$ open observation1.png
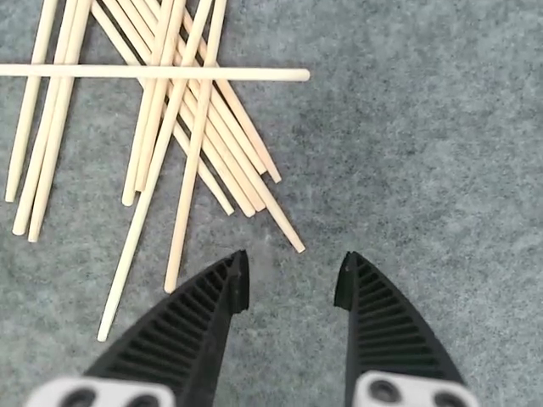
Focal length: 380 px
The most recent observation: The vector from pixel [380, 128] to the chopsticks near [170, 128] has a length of 11.0 cm.
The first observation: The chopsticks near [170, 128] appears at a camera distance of 19.9 cm.
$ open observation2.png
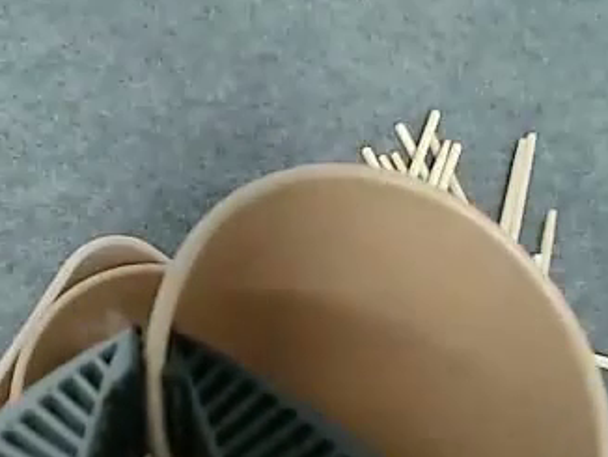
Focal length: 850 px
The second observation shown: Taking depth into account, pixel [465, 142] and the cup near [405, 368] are 27.6 cm apart.
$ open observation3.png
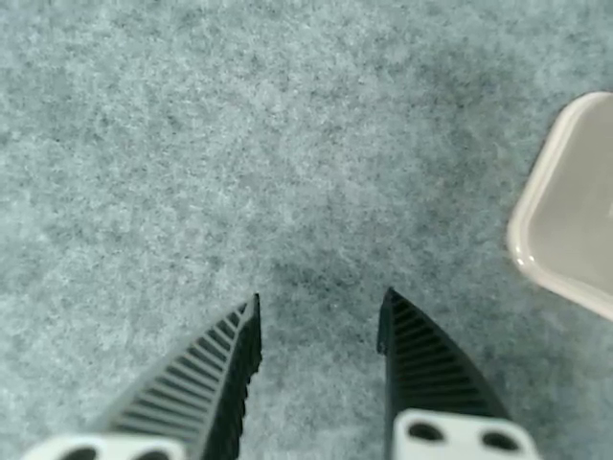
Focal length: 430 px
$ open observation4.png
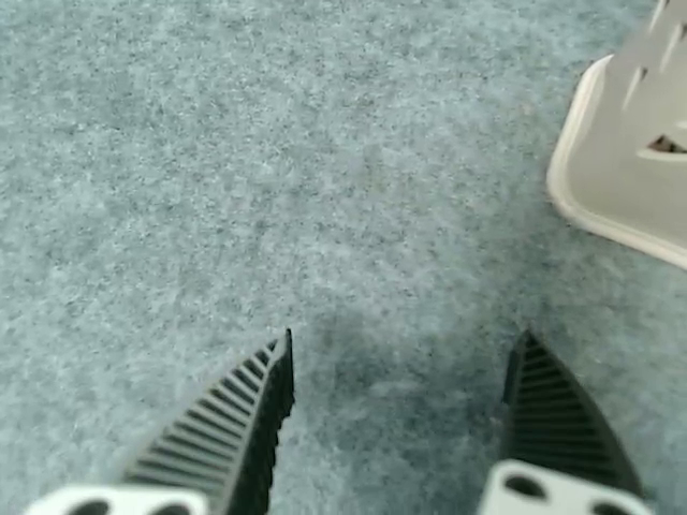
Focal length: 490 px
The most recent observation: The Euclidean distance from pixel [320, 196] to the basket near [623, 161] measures 7.8 cm.
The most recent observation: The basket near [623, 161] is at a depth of 11.8 cm.
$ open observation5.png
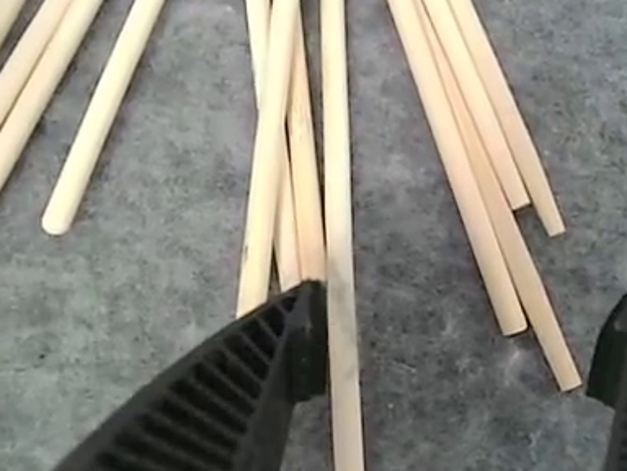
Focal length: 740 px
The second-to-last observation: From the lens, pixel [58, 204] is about 14.1 cm away.
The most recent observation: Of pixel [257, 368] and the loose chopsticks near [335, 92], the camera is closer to pixel [257, 368].
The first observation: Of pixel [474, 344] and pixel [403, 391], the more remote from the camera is pixel [474, 344].
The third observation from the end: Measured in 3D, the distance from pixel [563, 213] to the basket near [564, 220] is 0.2 cm.
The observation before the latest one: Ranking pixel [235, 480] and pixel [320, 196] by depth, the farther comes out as pixel [320, 196].
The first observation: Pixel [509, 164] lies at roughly 20.0 cm from the camera.
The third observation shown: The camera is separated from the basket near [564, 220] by 12.5 cm.
